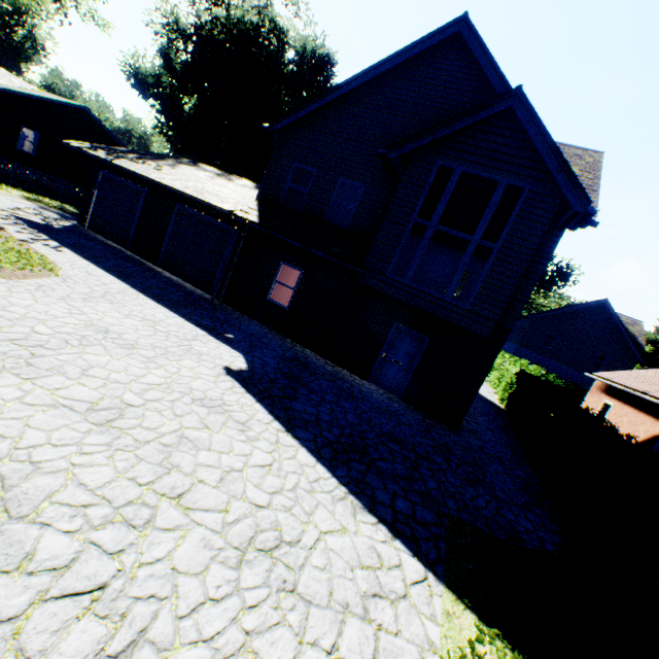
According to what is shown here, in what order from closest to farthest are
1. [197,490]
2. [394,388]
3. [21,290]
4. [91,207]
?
[197,490] < [21,290] < [394,388] < [91,207]

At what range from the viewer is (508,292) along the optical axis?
872 cm

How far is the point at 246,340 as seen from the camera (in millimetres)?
10219

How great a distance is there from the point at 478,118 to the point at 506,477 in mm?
9176

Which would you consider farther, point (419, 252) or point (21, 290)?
point (419, 252)

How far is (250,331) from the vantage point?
1138 centimetres

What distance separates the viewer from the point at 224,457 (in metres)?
4.71

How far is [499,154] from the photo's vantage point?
8.75m

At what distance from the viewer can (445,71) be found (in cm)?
1031

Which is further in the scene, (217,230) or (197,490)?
(217,230)

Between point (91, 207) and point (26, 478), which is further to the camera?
point (91, 207)

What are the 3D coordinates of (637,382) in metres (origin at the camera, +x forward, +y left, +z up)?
(13.83, -12.94, -2.23)

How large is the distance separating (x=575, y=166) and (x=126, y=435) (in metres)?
15.2

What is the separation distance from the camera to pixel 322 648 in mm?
2889

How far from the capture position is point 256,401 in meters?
6.72

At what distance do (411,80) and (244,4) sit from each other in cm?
3639

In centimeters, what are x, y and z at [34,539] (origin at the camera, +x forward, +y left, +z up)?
(277, 248, -176)

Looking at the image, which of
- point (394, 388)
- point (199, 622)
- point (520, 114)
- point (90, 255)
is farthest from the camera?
point (90, 255)

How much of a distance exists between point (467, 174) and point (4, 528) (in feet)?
39.3

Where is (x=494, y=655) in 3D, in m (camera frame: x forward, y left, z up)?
(3.51, -1.76, -3.47)

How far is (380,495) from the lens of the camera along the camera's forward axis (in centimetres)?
539

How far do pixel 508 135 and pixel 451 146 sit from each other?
4.59ft

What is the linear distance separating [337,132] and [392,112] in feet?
6.50
